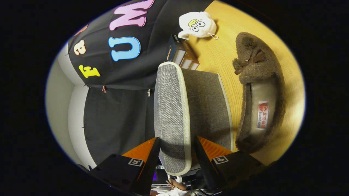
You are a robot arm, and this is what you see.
depth reading for pixel x=145, y=115 - 111 centimeters
the black cloth wall near x=117, y=114 camera depth - 99 centimeters
depth at pixel x=240, y=107 - 18 centimeters
